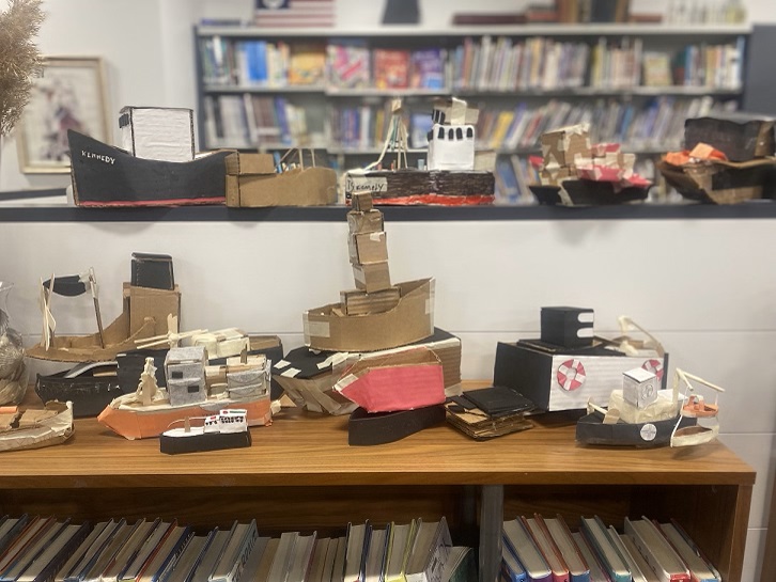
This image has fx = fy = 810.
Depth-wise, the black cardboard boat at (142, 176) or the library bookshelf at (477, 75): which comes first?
The black cardboard boat
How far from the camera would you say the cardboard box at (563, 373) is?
127.2cm
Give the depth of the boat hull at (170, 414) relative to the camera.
122.6cm
